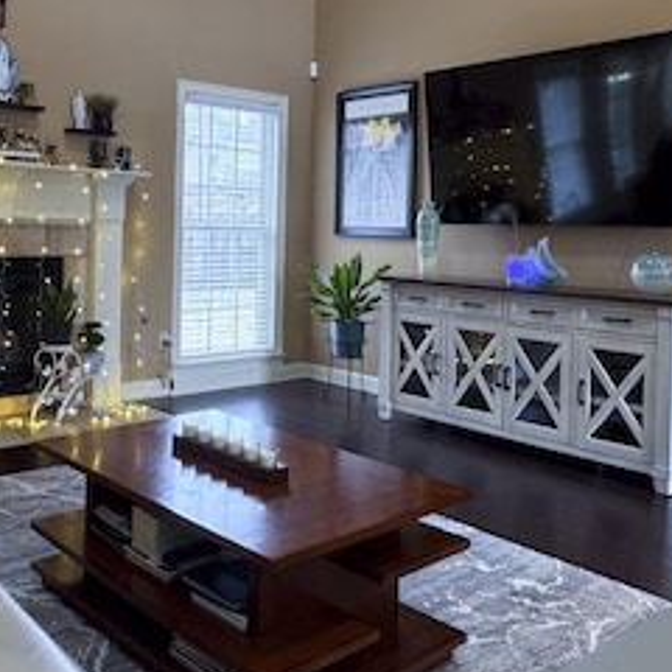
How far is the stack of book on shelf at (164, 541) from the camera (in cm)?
220.7
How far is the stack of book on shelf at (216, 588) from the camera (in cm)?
204.9
